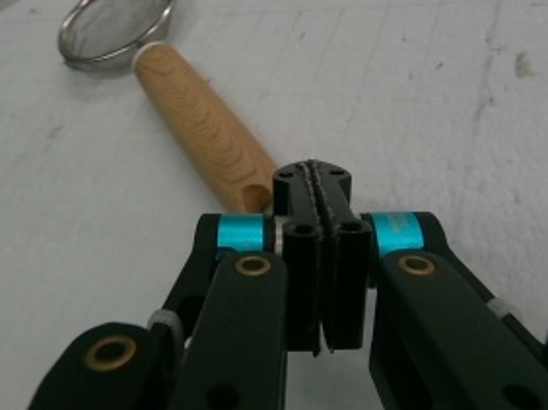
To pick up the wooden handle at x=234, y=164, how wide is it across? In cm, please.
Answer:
It measures about 2.1 cm.
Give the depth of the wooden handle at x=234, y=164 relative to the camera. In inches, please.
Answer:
Approximately 5.3 in.
